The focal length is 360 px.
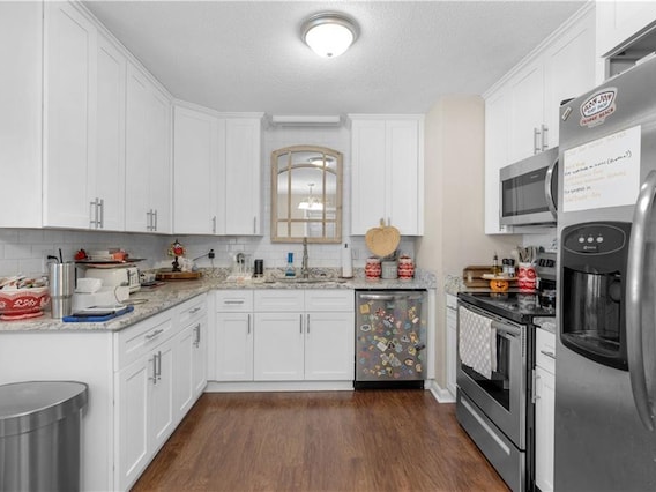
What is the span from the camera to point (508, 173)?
2466 mm

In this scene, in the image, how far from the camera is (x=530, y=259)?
281 cm

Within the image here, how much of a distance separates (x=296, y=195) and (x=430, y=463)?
2.63 meters

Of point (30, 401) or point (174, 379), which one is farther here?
point (174, 379)

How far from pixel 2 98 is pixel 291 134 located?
2503 mm

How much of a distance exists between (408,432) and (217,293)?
1.87 m

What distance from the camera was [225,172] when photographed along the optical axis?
3.48 metres

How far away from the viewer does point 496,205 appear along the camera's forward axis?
2.83 m

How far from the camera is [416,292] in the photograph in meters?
3.16

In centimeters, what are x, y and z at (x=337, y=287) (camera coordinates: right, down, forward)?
(8, 36, 316)

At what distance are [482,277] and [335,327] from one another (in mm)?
1286

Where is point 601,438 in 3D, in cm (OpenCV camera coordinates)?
(86, 60, 114)

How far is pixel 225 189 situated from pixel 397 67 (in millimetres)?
1911

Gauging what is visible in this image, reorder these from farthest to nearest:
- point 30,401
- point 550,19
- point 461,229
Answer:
point 461,229 > point 550,19 > point 30,401

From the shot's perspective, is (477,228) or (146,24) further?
(477,228)

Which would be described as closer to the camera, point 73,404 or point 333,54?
point 73,404

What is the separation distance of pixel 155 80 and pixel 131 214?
1.12m

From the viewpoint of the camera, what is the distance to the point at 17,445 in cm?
131

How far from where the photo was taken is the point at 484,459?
219cm

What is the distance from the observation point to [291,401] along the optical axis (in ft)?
9.69

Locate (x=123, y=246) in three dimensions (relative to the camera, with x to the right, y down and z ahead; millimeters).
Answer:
(-1729, 5, 2947)

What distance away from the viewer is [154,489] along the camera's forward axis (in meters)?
1.88

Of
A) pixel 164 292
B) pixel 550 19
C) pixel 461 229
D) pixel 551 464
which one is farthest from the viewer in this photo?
pixel 461 229
